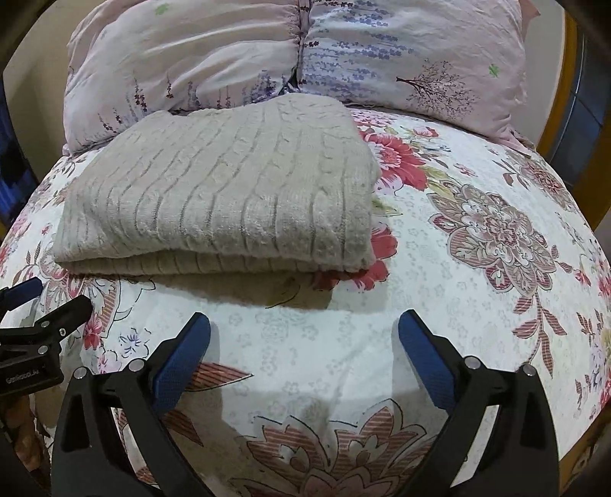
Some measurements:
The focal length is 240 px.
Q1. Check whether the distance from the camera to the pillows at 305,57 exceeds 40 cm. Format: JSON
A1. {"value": false}

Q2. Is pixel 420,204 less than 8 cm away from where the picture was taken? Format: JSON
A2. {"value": false}

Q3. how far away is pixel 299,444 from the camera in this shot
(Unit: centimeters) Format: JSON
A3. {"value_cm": 7.7}

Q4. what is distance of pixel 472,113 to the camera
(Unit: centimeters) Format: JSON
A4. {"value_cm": 26.6}

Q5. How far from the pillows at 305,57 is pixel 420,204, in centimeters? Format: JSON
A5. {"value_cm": 29.1}

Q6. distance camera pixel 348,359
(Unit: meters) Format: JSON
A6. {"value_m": 0.101}

